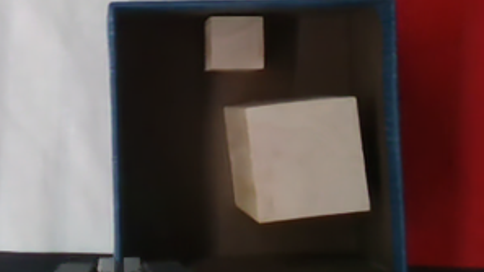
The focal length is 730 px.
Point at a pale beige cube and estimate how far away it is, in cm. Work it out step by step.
Location: (297, 160)
Endpoints: (289, 102), (303, 217)
Span in the image = sqrt((303 - 289)**2 + (217 - 102)**2) = 116 px
Physical span ~ 5.9 cm
Depth = focal length * physical span / span in the image = 730 * 5.9 / 116 = 37.1 cm
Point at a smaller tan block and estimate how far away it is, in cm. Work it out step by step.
Location: (235, 41)
Endpoints: (206, 43), (263, 43)
Span in the image = 263 - 206 = 57 px
Physical span ~ 3.2 cm
Depth = focal length * physical span / span in the image = 730 * 3.2 / 57 = 41.0 cm
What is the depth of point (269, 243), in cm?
43.3
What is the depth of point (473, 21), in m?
0.450
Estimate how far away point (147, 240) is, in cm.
42.8
